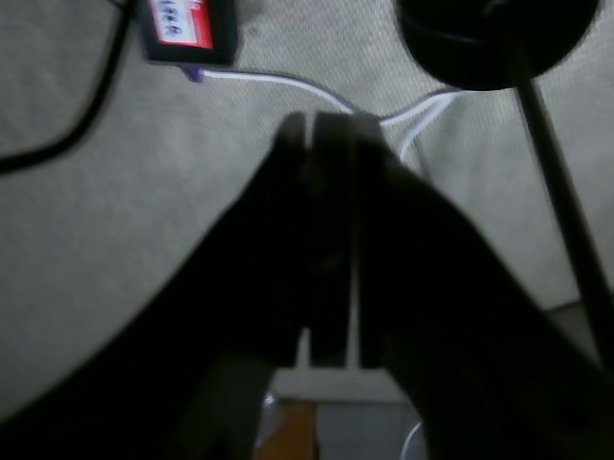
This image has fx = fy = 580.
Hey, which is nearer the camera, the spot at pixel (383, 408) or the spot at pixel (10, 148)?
The spot at pixel (10, 148), I think.
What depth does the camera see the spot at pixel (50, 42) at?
I'd say 68.4 cm.
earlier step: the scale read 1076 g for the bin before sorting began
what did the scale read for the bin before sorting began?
1076 g
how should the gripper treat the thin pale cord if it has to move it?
lift it gently, without snagging or yanking it
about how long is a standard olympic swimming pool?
a standard olympic pool is 50 metres long.
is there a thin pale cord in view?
yes, there is
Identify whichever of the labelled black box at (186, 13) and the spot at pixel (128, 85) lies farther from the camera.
The spot at pixel (128, 85) is further.
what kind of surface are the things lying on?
a plain greyish surface
